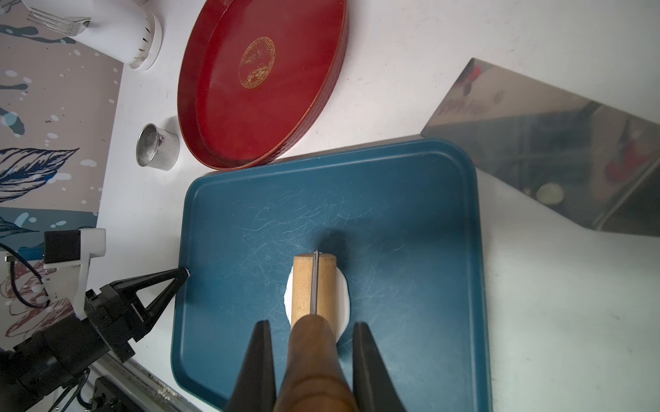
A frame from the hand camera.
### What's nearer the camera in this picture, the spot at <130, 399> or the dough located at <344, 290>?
dough located at <344, 290>

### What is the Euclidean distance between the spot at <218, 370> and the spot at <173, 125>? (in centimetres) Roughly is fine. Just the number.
39

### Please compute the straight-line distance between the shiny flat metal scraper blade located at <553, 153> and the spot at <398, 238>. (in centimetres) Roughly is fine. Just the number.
12

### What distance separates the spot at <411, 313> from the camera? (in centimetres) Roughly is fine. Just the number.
19

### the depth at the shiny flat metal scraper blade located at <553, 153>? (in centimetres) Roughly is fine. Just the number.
17

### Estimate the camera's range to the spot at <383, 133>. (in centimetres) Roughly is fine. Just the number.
23

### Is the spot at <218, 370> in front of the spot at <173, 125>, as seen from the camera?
yes

